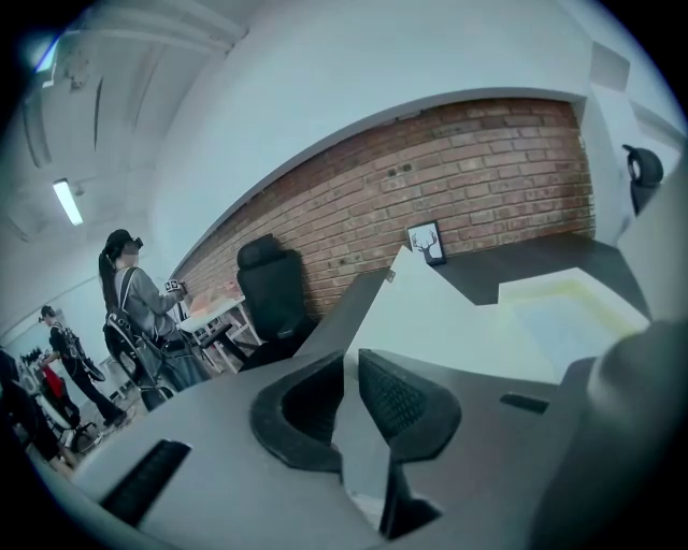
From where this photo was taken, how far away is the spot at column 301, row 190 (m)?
The camera is 0.830m from the spot at column 301, row 190.
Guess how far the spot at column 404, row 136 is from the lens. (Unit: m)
0.564m, roughly.
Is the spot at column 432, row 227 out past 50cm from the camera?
yes
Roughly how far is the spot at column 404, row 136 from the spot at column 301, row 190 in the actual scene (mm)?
They're about 588mm apart.
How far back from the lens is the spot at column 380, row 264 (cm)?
Roughly 83.2cm from the viewpoint.
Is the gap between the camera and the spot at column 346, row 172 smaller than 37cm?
no
